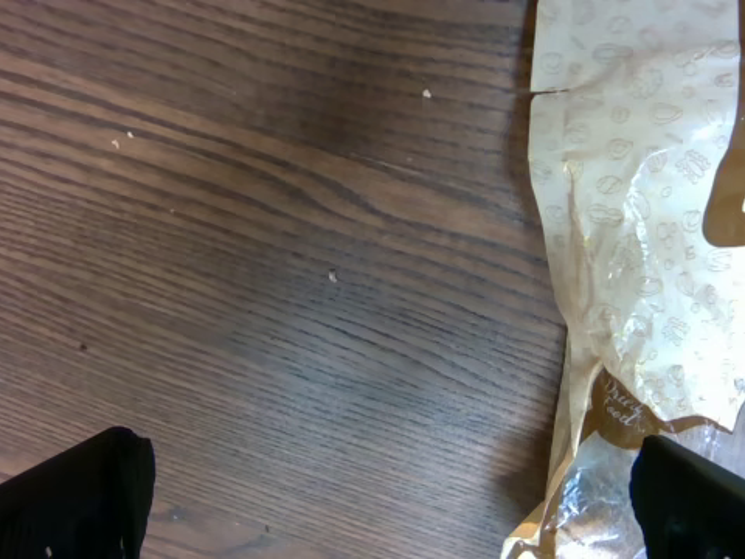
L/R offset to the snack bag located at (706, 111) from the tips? right 7.2 centimeters
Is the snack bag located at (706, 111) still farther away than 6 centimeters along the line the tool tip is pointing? no
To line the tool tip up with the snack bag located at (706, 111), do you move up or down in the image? up
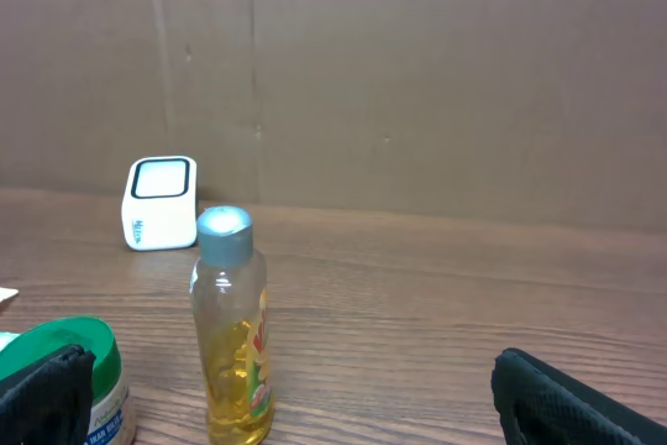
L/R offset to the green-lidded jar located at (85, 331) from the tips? left 13.9 centimeters
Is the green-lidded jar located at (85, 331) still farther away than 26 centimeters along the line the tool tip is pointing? no
